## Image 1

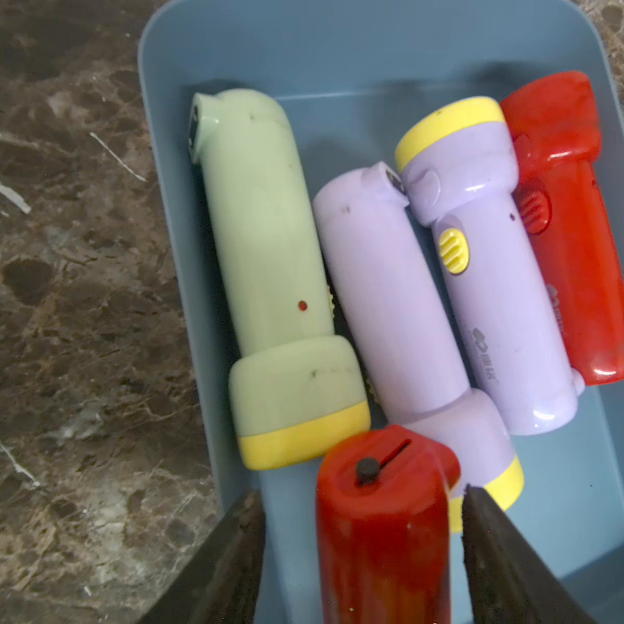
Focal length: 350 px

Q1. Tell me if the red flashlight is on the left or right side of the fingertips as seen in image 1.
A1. Right

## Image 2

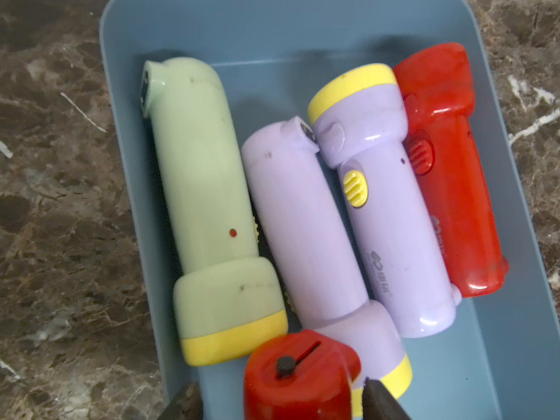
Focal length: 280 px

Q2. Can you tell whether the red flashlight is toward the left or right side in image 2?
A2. Right

